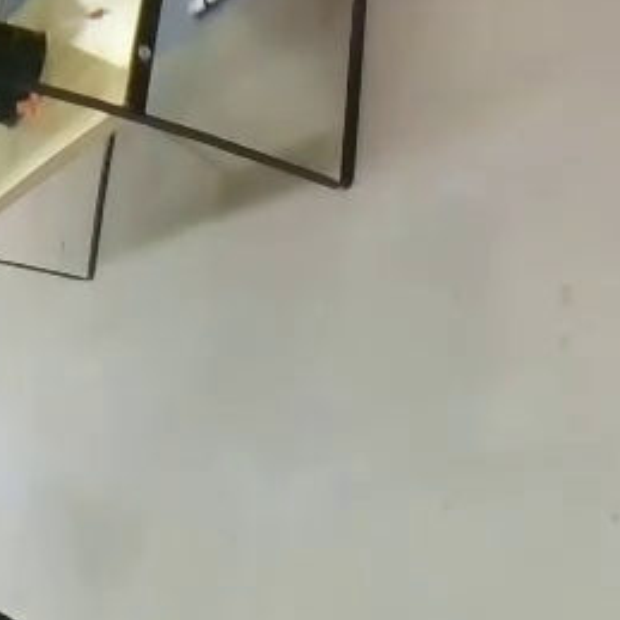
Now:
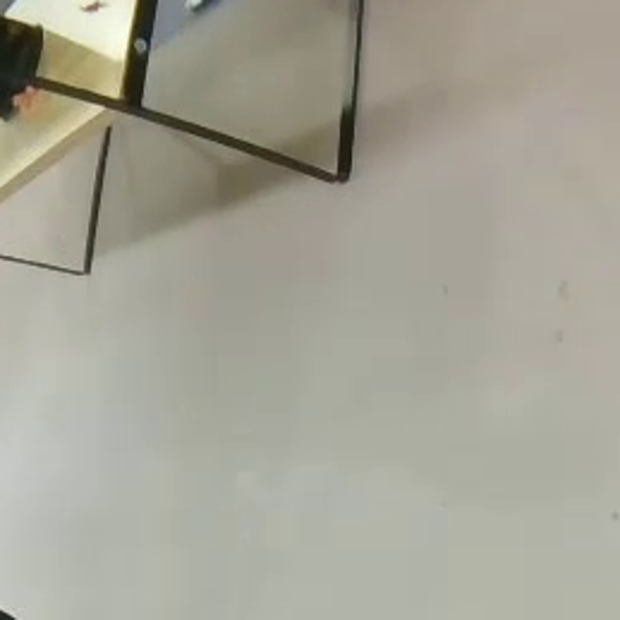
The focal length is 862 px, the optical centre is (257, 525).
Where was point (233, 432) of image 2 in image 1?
[237, 437]
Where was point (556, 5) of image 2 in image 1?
[558, 12]
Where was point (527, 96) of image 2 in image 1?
[529, 103]
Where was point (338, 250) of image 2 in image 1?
[341, 256]
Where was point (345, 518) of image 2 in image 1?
[349, 523]
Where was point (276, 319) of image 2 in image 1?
[279, 325]
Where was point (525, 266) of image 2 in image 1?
[527, 272]
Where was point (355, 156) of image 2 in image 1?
[358, 163]
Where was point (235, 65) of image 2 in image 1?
[238, 72]
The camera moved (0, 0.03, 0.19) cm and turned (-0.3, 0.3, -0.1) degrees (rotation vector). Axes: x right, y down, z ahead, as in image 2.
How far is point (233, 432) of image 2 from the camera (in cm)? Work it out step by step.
In image 1: (237, 437)
Lens distortion: small
Without the rotation = (237, 437) rotated by (0.3, -0.3, 0.1) degrees = (233, 432)
Disparity in x = 233 - 233 = 0 px, too small to triangulate
Depth by eye ≈ 61.0 cm
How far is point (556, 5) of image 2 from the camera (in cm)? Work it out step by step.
In image 1: (558, 12)
Lens distortion: too large to triangulate
Depth by eye ≈ 38.4 cm
